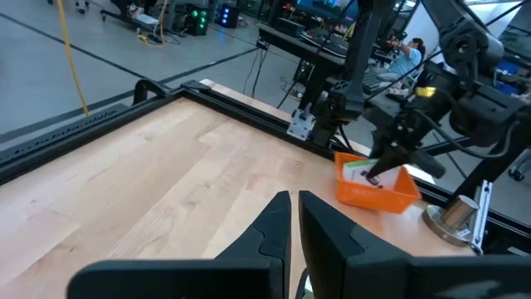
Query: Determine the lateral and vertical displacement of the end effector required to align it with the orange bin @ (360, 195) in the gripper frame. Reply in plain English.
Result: The alignment correction needed for the orange bin @ (360, 195) in the gripper frame is 0.16 m to the right and 0.19 m down.
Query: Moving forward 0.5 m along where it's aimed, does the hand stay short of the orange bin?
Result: Nope.
